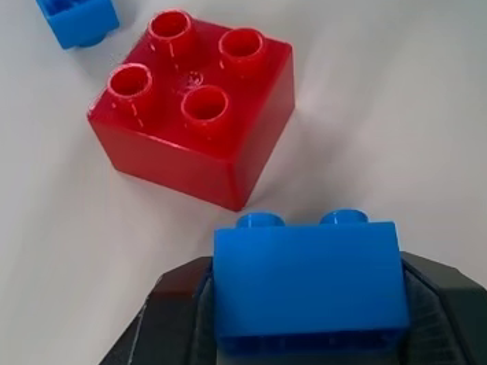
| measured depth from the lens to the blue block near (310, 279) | 9 cm. |
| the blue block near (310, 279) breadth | 2 cm. |
